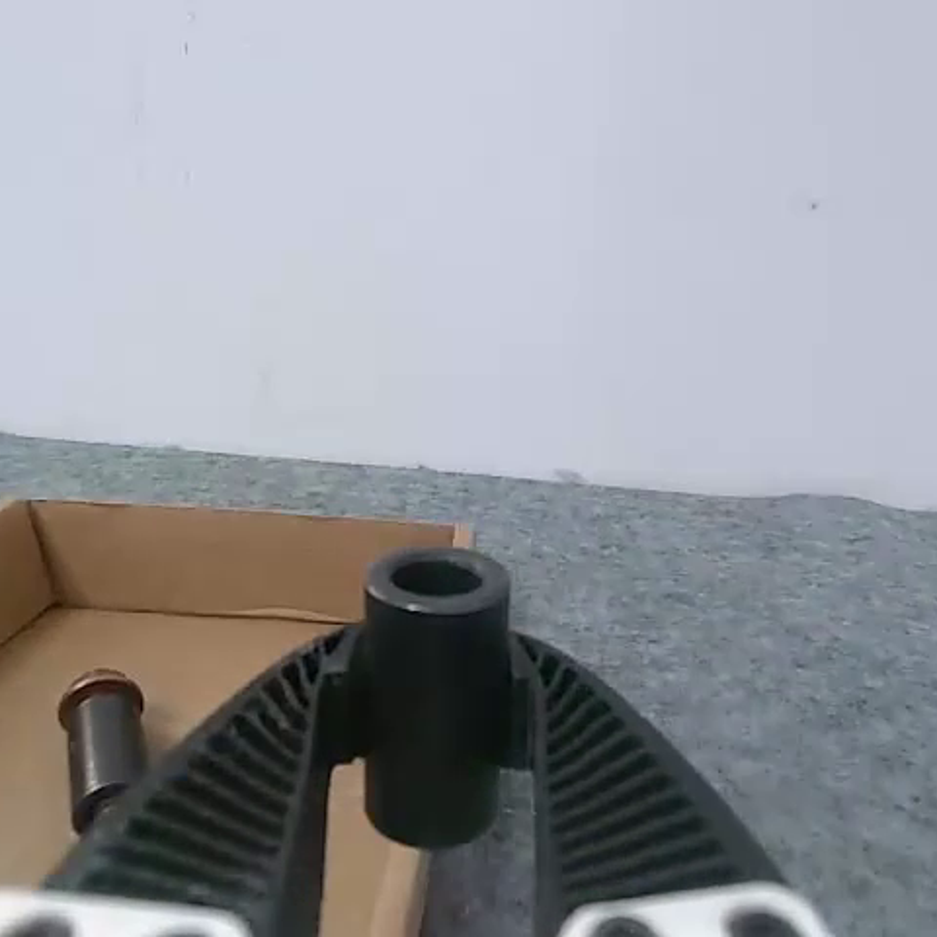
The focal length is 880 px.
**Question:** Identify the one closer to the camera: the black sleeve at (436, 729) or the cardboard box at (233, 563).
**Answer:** Depth-wise, of the black sleeve at (436, 729) and the cardboard box at (233, 563), the nearer is the black sleeve.

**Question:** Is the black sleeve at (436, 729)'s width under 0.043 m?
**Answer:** Yes.

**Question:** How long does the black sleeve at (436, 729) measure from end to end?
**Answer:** From one end to the other, the black sleeve at (436, 729) is roughly 1.5 in.

